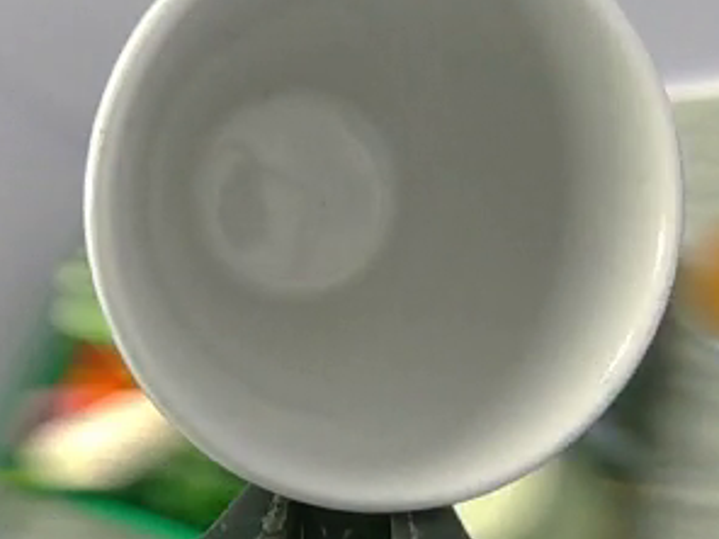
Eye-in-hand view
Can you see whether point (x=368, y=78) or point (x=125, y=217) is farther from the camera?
Point (x=368, y=78) is further away.
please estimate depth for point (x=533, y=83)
The depth is 4.9 inches.
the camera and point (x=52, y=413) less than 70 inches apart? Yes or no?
yes
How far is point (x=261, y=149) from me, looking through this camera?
Somewhere near 6.3 inches.
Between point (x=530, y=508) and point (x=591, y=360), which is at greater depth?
Point (x=530, y=508) is deeper.
